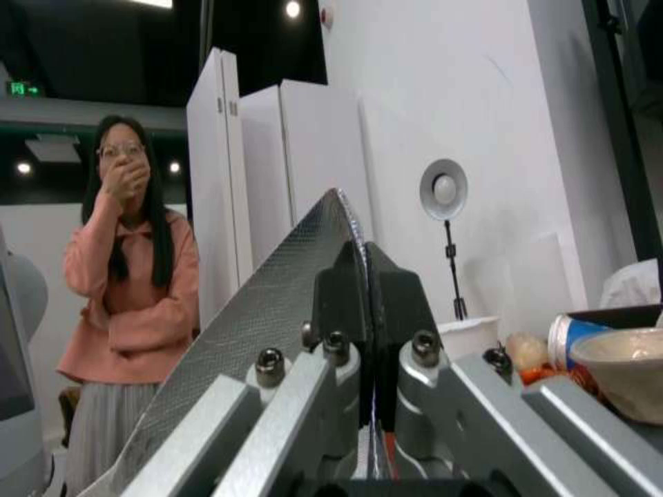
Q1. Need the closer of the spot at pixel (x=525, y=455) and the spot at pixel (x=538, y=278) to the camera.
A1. spot at pixel (x=525, y=455)

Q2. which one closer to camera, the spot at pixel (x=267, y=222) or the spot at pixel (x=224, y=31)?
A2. spot at pixel (x=267, y=222)

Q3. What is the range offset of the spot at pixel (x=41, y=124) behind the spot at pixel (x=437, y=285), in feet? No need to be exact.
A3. 7

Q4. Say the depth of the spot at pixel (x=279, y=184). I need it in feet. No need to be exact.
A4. 5

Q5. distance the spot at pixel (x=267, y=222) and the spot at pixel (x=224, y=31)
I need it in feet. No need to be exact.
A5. 10

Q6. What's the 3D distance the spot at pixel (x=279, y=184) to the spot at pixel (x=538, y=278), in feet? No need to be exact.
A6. 3

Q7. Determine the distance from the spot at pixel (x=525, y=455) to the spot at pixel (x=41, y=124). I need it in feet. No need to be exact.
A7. 15

